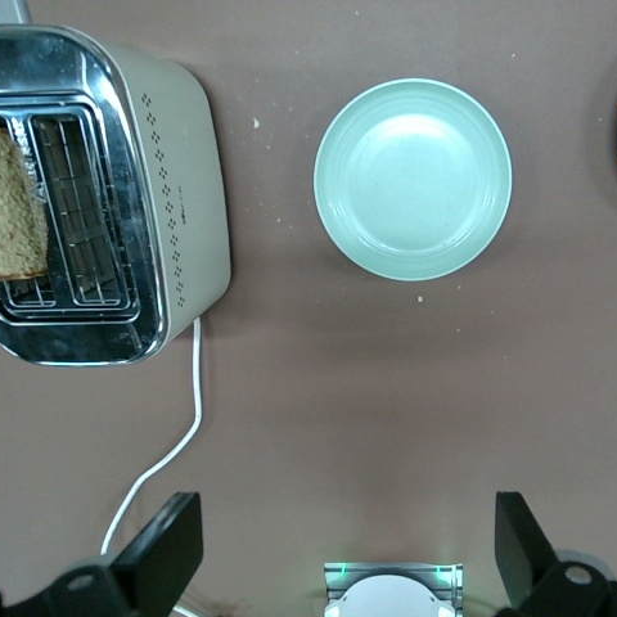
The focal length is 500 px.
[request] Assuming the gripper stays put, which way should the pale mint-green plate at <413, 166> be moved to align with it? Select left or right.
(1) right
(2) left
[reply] 2
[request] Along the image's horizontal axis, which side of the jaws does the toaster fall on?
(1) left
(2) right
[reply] 1
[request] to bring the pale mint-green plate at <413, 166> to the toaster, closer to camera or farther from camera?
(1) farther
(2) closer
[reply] 2
